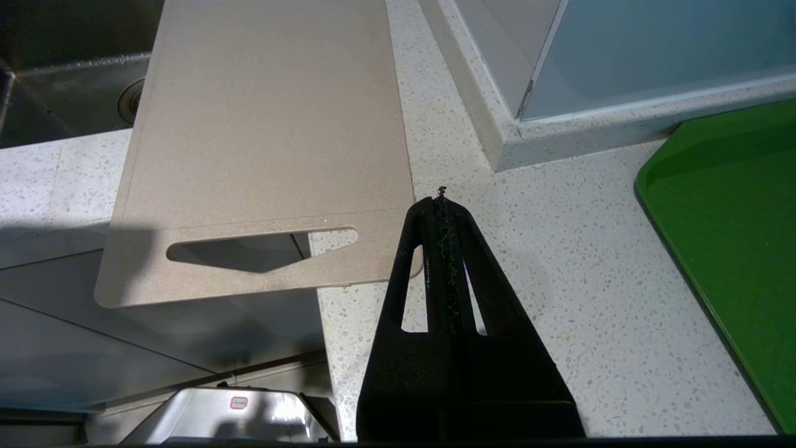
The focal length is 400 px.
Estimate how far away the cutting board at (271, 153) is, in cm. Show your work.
Real size ≈ 24.9 cm
Edges: (128, 153), (406, 153)
Size in pixels = 406 − 128 = 278 px
Depth = focal length × real size / size in pixels = 400 × 24.9 / 278 = 35.8 cm
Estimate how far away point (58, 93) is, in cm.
66.6
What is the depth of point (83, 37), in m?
0.656
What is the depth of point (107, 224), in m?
0.332
